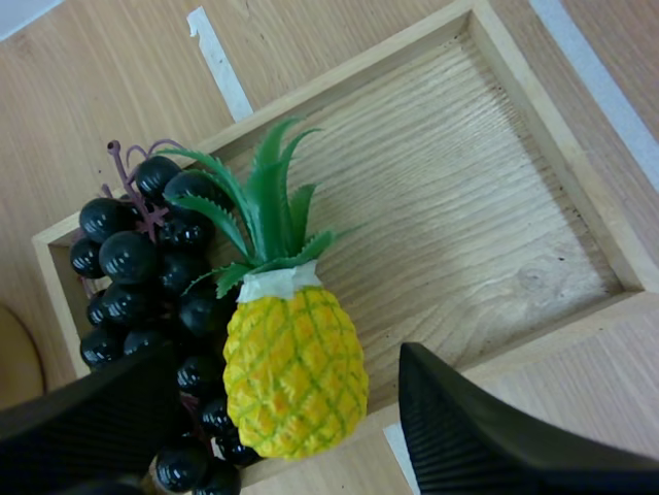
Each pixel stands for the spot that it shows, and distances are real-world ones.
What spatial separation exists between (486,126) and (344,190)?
2.96 inches

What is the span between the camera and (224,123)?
227 millimetres

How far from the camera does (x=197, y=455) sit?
16.1cm

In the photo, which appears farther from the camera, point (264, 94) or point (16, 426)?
point (264, 94)

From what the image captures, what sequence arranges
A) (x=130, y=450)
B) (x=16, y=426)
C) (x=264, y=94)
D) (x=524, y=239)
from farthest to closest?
(x=264, y=94) > (x=524, y=239) > (x=130, y=450) > (x=16, y=426)

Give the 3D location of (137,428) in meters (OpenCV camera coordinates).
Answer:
(-0.047, 0.042, 0.094)

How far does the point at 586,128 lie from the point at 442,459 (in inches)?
7.06

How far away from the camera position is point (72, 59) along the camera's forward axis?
251 millimetres

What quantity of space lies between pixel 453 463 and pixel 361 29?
0.704 feet

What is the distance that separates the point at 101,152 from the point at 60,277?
80 mm

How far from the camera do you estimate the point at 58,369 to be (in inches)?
9.14

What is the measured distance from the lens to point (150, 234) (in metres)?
0.183

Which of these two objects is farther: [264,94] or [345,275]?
[264,94]

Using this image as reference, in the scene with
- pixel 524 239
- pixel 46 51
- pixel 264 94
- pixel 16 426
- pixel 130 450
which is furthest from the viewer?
pixel 46 51

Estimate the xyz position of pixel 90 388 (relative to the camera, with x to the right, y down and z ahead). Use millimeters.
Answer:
(-50, 28, 81)

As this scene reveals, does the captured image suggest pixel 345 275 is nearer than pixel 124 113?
Yes

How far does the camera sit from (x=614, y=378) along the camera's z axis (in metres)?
0.179

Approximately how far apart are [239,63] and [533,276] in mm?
195

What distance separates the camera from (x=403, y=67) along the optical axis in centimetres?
20.1

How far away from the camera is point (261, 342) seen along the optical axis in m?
0.142

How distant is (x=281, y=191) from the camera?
154mm

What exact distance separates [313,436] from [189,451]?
5.7 cm

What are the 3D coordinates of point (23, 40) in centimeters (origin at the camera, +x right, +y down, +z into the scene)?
(-20.3, -13.8, 25.9)
